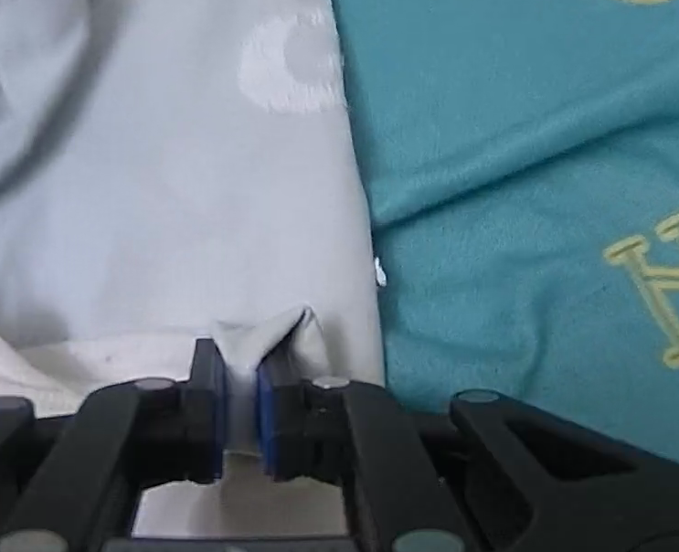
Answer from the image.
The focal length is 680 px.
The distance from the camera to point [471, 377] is 17.6 centimeters.
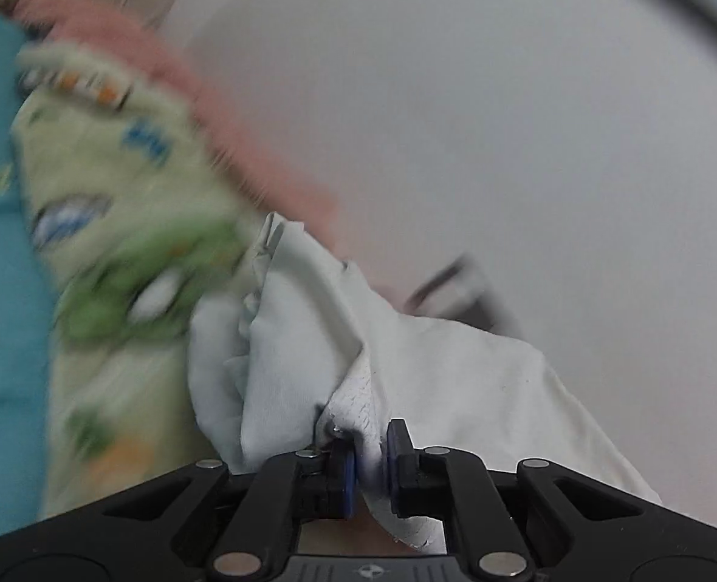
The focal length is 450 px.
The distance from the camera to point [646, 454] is 40.5 centimeters.
